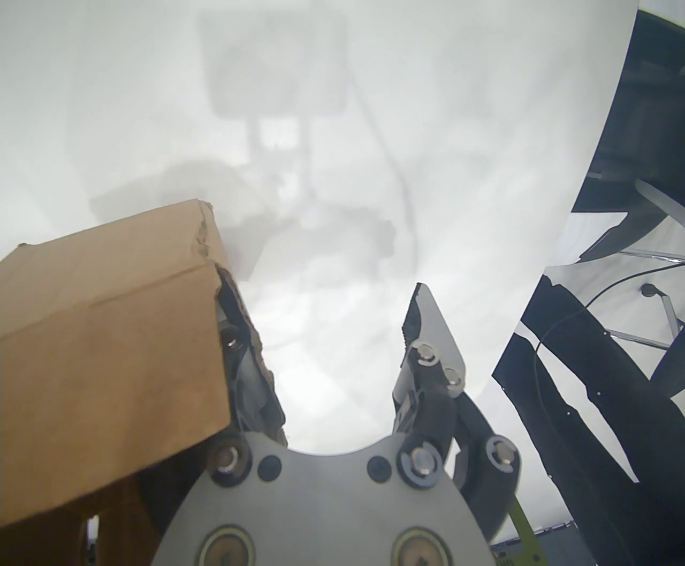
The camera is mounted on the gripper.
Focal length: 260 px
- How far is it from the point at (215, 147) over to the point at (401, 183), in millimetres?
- 108 millimetres
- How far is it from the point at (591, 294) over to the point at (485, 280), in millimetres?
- 1342 millimetres
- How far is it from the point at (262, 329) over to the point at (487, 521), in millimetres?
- 175 millimetres
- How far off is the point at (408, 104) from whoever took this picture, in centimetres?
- 13.4 centimetres
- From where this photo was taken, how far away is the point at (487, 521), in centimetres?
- 5.5 centimetres
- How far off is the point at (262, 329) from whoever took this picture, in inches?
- 8.0 inches
